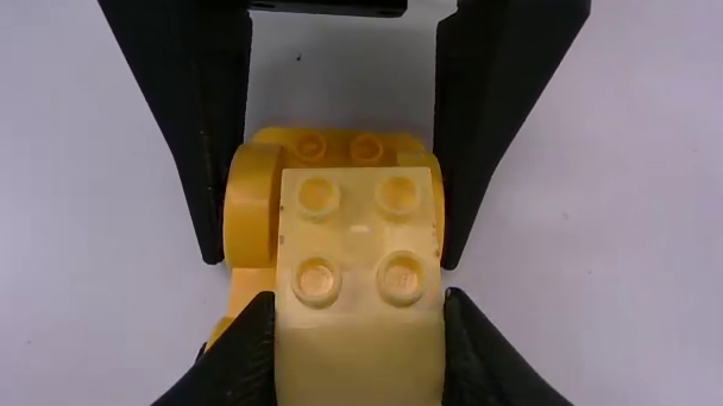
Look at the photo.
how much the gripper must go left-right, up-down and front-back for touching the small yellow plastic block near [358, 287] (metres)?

Left 0.000 meters; up 0.009 meters; back 0.001 meters

